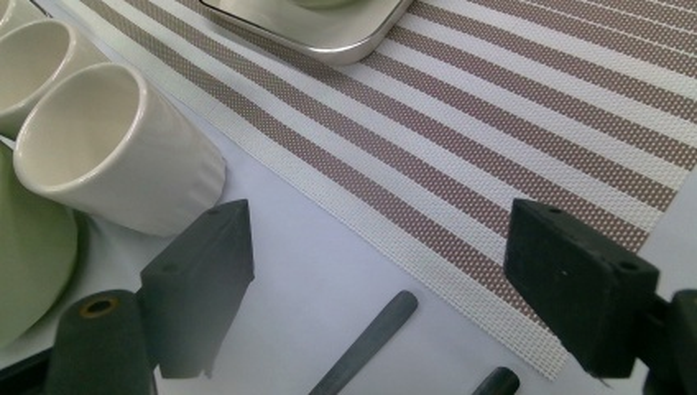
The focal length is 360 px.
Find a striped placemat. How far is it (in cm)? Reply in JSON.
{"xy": [516, 97], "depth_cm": 17.9}
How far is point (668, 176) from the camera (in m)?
0.149
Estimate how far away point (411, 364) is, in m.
0.144
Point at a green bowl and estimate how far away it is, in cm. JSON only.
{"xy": [36, 221], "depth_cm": 16.5}
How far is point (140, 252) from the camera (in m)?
0.194
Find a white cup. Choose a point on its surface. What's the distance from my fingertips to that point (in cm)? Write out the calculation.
Where the fingertips would meet: pixel (376, 216), depth ≈ 11.2 cm
White cup: pixel (114, 157), depth ≈ 13.1 cm
Forward = object depth - fingertip depth = 13.1 - 11.2 = 1.9 cm
Right of the fingertips ≈ -9.5 cm
Down from the fingertips ≈ -2.1 cm
Straight-line distance = sqrt(forward^2 + right^2 + down^2) = sqrt(1.9^2 + (-9.5)^2 + (-2.1)^2) = 9.9 cm
